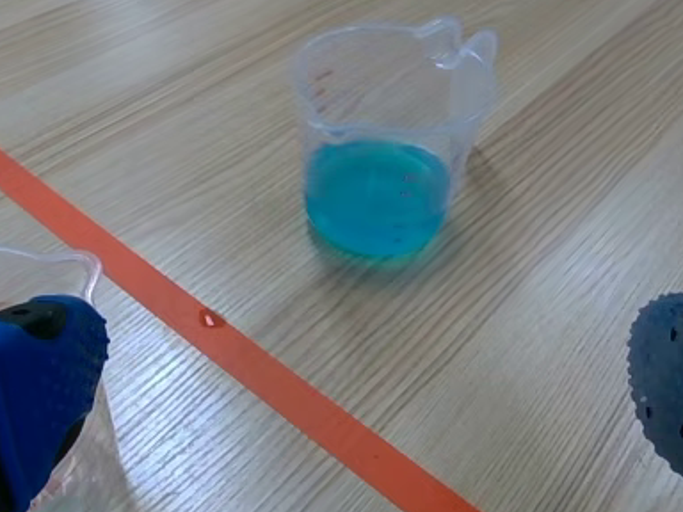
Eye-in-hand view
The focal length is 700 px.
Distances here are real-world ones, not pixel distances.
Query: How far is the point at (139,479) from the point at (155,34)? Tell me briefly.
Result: approx 35.1 cm
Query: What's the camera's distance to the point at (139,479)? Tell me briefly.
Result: About 26.5 cm.
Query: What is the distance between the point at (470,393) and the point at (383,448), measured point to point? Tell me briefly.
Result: It comes to 4.9 cm.
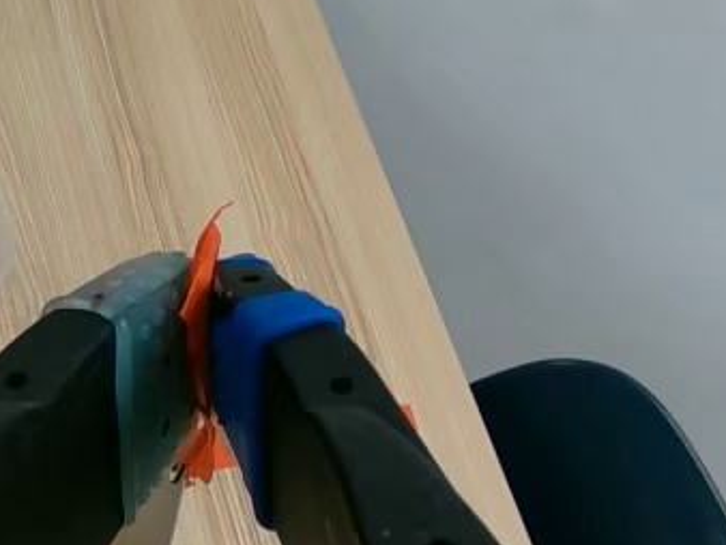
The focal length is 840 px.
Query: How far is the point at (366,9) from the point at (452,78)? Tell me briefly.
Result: approx 13.6 cm
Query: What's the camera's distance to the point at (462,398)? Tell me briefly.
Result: About 63.3 cm.
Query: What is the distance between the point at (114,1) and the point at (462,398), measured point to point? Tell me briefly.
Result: It comes to 39.6 cm.
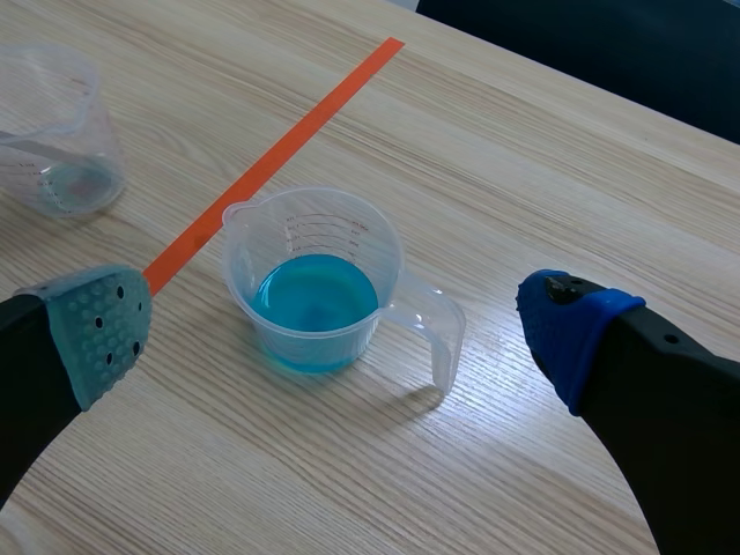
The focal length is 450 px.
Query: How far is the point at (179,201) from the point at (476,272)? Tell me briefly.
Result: approx 23.7 cm
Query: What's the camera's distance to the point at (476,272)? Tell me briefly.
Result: About 34.8 cm.
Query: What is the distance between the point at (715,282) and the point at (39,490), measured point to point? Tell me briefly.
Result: It comes to 49.3 cm.
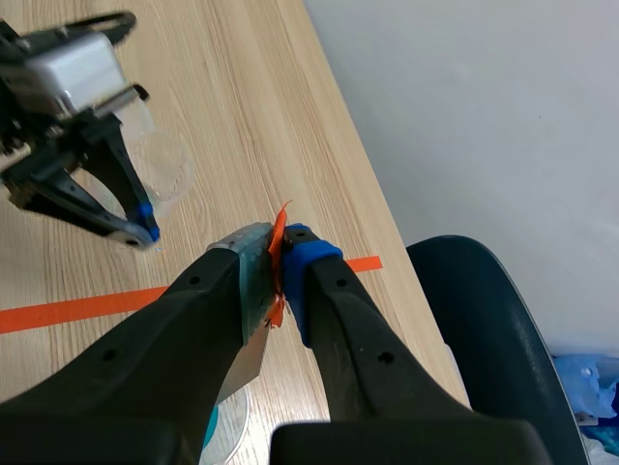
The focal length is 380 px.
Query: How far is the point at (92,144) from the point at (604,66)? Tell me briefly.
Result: approx 96.2 cm
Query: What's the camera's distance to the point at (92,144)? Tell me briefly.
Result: About 25.0 cm.
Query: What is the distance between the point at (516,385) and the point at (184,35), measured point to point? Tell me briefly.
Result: It comes to 71.6 cm.
